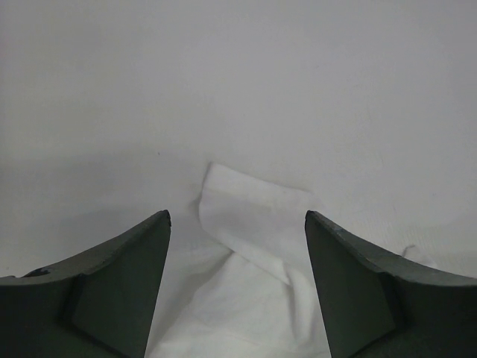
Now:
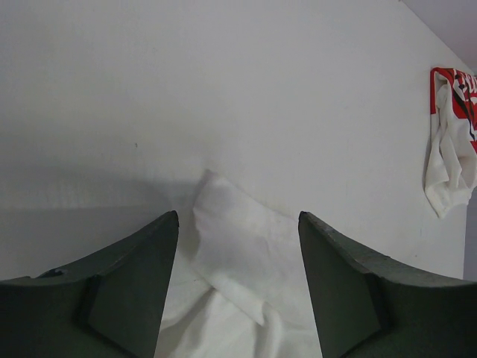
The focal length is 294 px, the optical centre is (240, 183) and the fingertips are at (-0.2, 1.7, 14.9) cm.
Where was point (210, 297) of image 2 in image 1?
[229, 258]
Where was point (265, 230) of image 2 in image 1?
[271, 201]
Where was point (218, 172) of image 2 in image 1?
[221, 164]
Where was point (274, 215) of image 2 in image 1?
[280, 188]
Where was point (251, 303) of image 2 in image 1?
[271, 263]
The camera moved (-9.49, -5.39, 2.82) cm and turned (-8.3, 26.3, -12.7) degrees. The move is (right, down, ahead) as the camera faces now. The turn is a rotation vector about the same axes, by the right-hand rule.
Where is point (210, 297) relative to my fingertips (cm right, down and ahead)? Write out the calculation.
Same point in image 1: (229, 258)
Lens distortion: small
Corrected for the turn = (229, 258) rotated by (8.3, -26.3, 12.7) degrees = (70, 200)
Disparity in x = 70 - 210 = -140 px
Pixels from centre = 70 - 240 = -170 px
Depth = (focal length * move right - pixels from centre * move ahead) / disparity = (294 * (-9.49) - (-170) * 2.82) / (-140) = (-2790.06 - (-479.4)) / (-140) = -2310.66 / (-140) = 16.5 cm
Right of the camera = (x - centre x) * depth / focal length = (210 - 240) * 16.5 / 294 = -1.7 cm
Down from the camera = (y - centre y) * depth / focal length = (297 - 183) * 16.5 / 294 = 6.4 cm
From the fingertips = (right, down, depth) - fingertips = (-1.7, 6.4, 16.5) - (-0.2, 1.7, 14.9) = (-1.5, 4.7, 1.6) cm
If I closed now, would that point be between the fingertips? no
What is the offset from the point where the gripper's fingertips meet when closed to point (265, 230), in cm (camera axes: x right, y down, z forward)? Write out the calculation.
Same point in image 1: (271, 201)
Lens distortion: small
Corrected for the turn = (271, 201) rotated by (8.3, -26.3, 12.7) degrees = (132, 149)
Disparity in x = 132 - 265 = -133 px
Pixels from centre = 132 - 240 = -108 px
Depth = (focal length * move right - pixels from centre * move ahead) / disparity = (294 * (-9.49) - (-108) * 2.82) / (-133) = (-2790.06 - (-304.56)) / (-133) = -2485.5 / (-133) = 18.7 cm
Right of the camera = (x - centre x) * depth / focal length = (265 - 240) * 18.7 / 294 = 1.6 cm
Down from the camera = (y - centre y) * depth / focal length = (230 - 183) * 18.7 / 294 = 3.0 cm
From the fingertips = (right, down, depth) - fingertips = (1.6, 3.0, 18.7) - (-0.2, 1.7, 14.9) = (1.8, 1.3, 3.8) cm
If I closed now, would that point be between the fingertips? no
